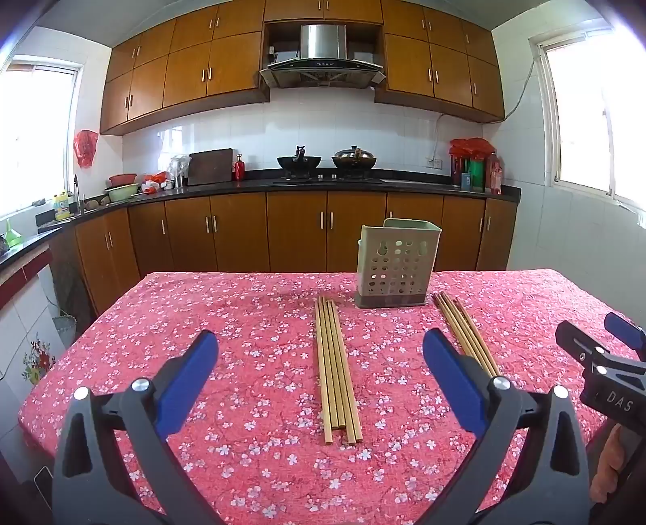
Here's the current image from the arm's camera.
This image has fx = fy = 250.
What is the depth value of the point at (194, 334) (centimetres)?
33.1
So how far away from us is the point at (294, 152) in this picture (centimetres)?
190.4
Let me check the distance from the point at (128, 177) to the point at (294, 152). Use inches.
62.4
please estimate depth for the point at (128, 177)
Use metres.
1.686
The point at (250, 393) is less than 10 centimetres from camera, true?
no
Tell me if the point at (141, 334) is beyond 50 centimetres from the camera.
no
